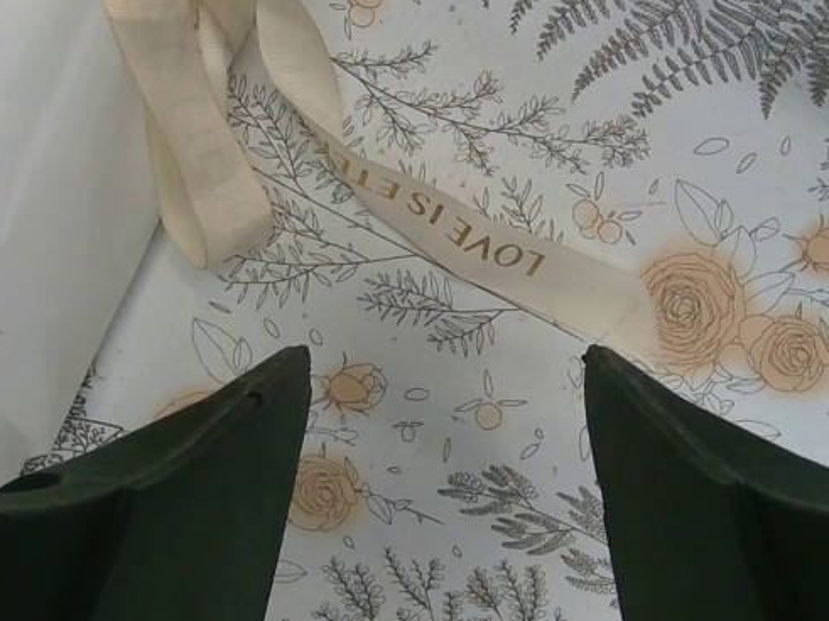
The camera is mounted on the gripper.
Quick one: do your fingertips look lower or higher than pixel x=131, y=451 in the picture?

higher

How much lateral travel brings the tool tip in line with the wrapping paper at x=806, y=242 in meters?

0.124 m to the right

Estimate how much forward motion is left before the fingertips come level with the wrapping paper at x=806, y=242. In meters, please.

about 0.076 m

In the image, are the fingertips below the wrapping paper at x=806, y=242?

yes

